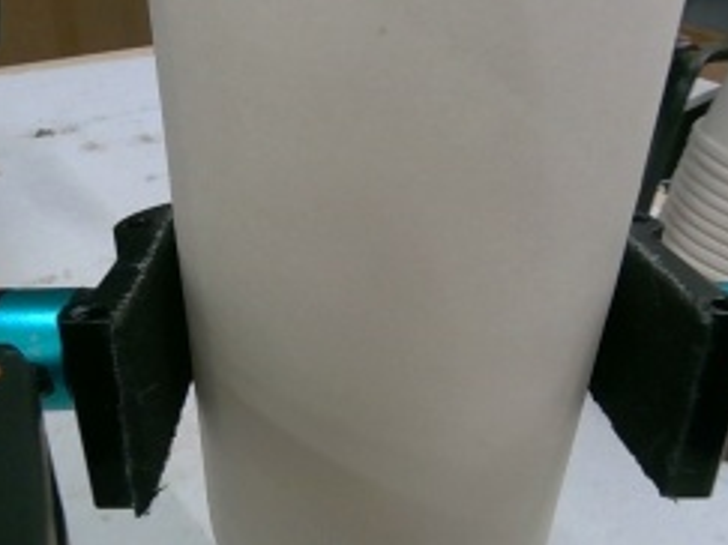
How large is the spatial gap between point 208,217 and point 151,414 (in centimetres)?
2.8

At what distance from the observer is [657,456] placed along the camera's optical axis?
0.087 metres

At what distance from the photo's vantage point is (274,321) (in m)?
0.077

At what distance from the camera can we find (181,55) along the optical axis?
2.82 inches

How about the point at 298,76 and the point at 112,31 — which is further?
the point at 112,31

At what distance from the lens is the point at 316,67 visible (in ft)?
0.209

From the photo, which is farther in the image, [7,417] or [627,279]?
[627,279]

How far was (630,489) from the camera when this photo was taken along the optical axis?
0.783ft

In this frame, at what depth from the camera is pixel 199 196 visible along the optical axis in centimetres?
7.7

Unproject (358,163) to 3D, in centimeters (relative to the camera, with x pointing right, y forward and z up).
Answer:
(-0.1, 6.7, 1.1)

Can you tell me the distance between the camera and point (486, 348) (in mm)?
77

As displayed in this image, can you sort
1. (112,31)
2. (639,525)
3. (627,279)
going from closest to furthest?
(627,279) < (639,525) < (112,31)

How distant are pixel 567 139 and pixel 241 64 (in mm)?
35

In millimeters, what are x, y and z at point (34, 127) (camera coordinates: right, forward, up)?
(-237, 456, 105)

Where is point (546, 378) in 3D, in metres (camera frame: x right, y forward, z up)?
(0.023, 0.084, -0.014)

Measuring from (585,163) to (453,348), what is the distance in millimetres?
25

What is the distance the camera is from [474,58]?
0.205 feet

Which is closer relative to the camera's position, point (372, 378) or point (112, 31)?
point (372, 378)

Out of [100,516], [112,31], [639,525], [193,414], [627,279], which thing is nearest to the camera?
[627,279]

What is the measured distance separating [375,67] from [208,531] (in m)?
0.182

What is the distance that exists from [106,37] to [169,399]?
6.519 feet

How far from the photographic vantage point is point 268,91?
0.066 m
